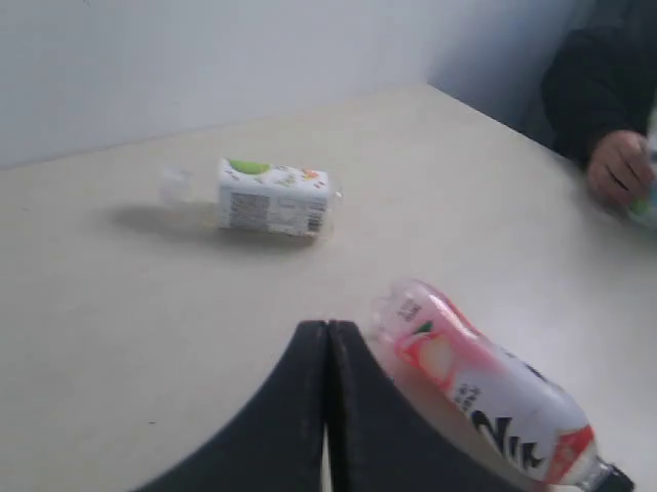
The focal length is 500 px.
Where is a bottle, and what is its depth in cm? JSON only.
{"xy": [535, 424], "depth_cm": 33.9}
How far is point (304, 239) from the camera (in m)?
0.543
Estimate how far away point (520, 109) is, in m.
1.359
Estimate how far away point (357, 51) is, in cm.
79.9
